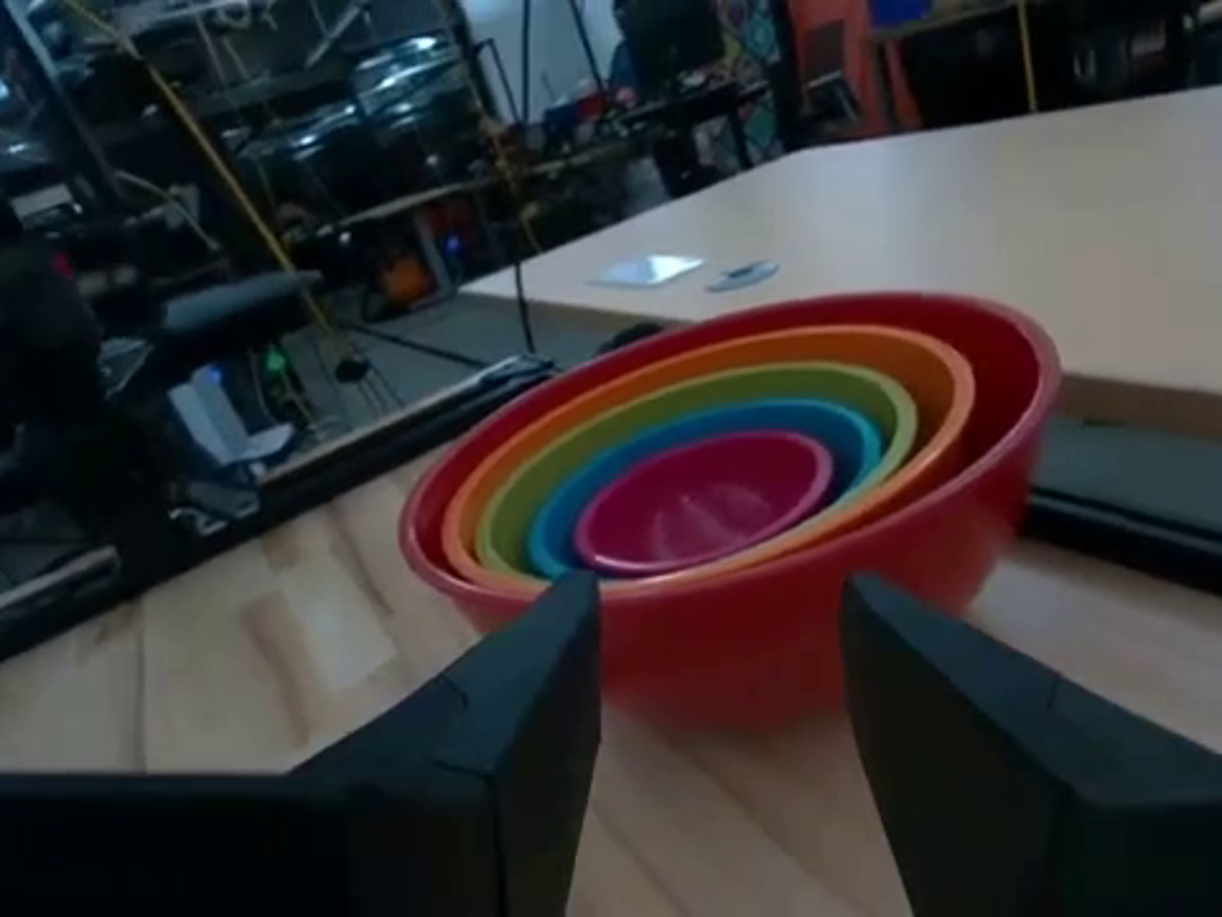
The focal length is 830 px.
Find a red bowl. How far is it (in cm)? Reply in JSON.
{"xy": [719, 492], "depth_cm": 36.8}
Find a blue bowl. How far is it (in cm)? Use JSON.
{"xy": [803, 416], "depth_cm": 36.6}
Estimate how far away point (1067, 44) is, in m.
2.884
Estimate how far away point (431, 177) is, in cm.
521.9
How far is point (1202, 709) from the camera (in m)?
0.258
